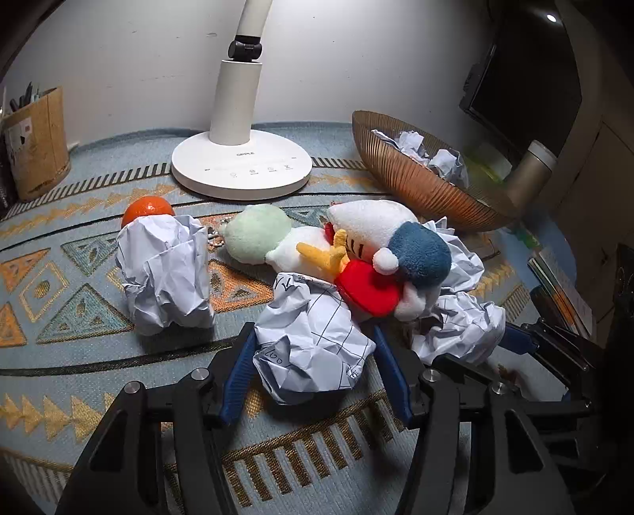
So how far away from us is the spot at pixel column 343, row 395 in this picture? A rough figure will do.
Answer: The spot at pixel column 343, row 395 sits about 120 mm away.
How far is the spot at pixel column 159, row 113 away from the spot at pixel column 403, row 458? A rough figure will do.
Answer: Roughly 425 mm in a straight line.
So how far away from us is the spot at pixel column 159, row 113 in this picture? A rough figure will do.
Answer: I'd estimate 229 mm.
